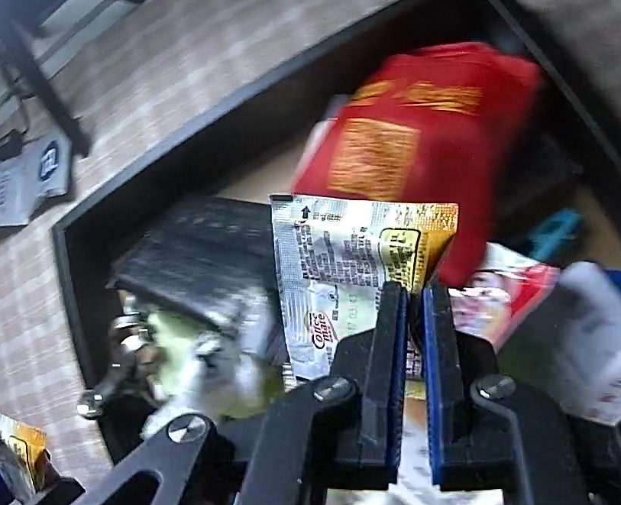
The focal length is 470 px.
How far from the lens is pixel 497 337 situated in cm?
16.5

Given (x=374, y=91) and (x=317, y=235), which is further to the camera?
(x=374, y=91)

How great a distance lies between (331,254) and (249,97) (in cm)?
13.2

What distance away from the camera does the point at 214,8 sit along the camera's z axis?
0.325m

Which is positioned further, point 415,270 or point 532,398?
point 415,270

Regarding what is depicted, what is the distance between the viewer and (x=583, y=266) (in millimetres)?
170

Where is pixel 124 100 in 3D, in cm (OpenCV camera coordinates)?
(-15.3, -11.2, 34.1)

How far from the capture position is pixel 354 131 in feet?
0.672

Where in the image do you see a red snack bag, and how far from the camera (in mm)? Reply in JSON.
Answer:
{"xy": [422, 138], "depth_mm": 186}

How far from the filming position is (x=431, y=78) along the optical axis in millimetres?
198

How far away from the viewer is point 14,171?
37.5cm

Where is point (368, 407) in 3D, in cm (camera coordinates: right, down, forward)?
(0.9, 2.8, 8.1)

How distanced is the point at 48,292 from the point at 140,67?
0.194 m

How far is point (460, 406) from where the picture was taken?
0.243 feet

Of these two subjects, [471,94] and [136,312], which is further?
[136,312]

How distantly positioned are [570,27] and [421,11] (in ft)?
0.316

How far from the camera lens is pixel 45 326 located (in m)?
0.336

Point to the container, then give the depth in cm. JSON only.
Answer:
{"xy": [66, 276], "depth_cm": 27.0}

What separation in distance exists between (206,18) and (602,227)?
309mm
